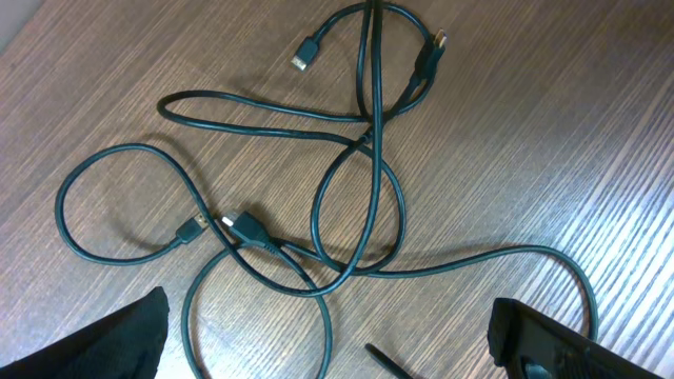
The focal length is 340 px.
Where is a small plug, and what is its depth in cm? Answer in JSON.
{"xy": [308, 52], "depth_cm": 29.9}
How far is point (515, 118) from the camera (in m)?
0.292
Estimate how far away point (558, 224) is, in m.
0.278
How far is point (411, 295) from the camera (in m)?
0.278
